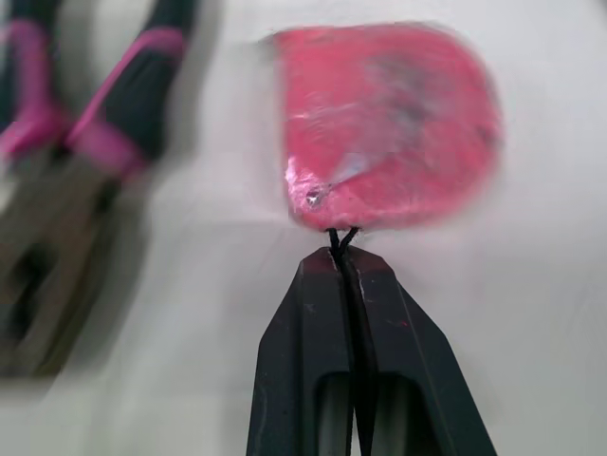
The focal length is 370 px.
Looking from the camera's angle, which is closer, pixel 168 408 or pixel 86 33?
pixel 168 408

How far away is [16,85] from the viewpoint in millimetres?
99

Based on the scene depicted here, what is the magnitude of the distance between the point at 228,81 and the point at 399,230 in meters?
0.069

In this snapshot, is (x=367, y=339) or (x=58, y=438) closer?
(x=367, y=339)

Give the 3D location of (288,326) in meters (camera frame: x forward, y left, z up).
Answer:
(0.068, 0.003, -0.018)

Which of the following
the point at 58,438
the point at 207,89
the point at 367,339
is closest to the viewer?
the point at 367,339

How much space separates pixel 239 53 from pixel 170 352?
0.301 ft

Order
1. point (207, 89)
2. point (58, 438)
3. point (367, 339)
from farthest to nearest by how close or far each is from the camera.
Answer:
point (207, 89) → point (58, 438) → point (367, 339)

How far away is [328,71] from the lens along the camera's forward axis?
0.328 ft

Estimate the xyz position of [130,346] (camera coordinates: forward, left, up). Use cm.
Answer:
(9.0, 4.3, -2.9)

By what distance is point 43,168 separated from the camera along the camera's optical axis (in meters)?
0.091

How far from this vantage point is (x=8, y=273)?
0.084m

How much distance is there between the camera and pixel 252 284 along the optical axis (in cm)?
9.6

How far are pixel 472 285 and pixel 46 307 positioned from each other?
104 mm

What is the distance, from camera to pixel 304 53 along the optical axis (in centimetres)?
10.2

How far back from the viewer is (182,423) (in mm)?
86

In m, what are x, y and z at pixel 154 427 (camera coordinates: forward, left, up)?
(0.086, 0.035, -0.046)

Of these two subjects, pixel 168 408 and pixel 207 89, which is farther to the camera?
pixel 207 89

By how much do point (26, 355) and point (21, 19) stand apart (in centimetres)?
9.5

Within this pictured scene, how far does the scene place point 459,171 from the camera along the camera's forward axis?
9.7 centimetres

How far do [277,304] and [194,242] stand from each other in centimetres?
2.8

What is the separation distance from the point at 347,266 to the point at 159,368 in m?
0.052

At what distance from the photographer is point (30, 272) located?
8.5cm
